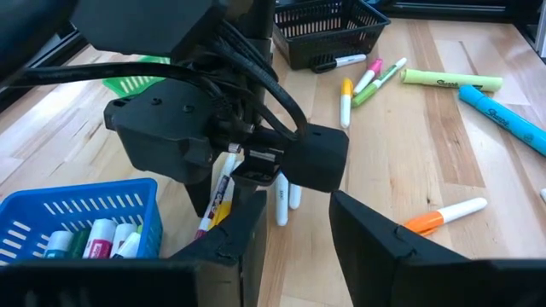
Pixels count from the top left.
In this image, the farther of the black basket at (345, 34) and the blue basket at (43, 211) from the gripper's fingertips is the black basket.
Measured against the black basket at (345, 34), the green basket at (125, 85) falls to the left in the image.
In this shot, the vertical image direction of the blue basket at (43, 211) with respect to the green basket at (125, 85) is down.
the green basket at (125, 85) is the destination; in depth from the camera, the blue basket at (43, 211) goes farther
